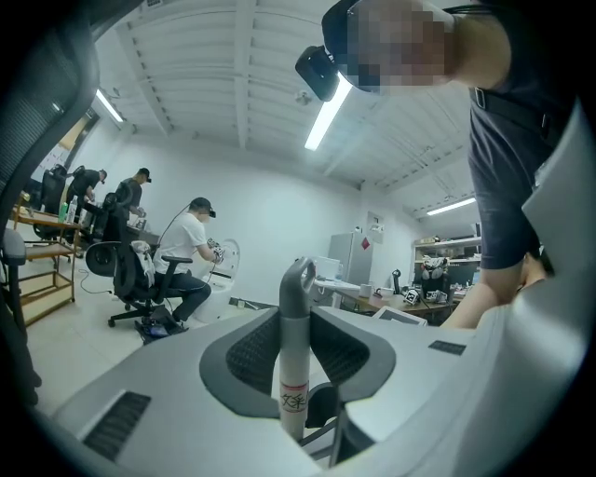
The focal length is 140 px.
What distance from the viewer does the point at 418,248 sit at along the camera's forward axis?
313.8cm

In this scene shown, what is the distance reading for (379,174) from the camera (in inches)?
101.69

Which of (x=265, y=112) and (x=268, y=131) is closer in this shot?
(x=265, y=112)

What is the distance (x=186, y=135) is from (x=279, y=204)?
2.519 meters

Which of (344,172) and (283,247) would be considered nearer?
(283,247)

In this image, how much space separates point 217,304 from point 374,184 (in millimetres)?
3701

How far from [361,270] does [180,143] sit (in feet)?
13.567

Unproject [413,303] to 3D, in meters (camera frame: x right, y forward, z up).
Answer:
(0.809, 0.725, -0.474)

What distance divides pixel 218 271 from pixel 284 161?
2.270 meters

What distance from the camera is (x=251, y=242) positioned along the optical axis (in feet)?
7.316

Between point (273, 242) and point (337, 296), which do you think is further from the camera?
point (273, 242)

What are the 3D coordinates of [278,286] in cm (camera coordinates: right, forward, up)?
(-24.3, 223.9, -88.1)

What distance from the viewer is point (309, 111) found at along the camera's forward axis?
164.5cm

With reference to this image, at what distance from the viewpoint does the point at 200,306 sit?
4.060ft

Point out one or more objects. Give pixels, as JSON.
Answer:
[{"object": "grey handle", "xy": [294, 306]}]

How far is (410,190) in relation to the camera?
106.02 inches

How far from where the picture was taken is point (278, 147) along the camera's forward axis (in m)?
2.485

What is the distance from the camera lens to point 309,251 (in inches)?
96.19
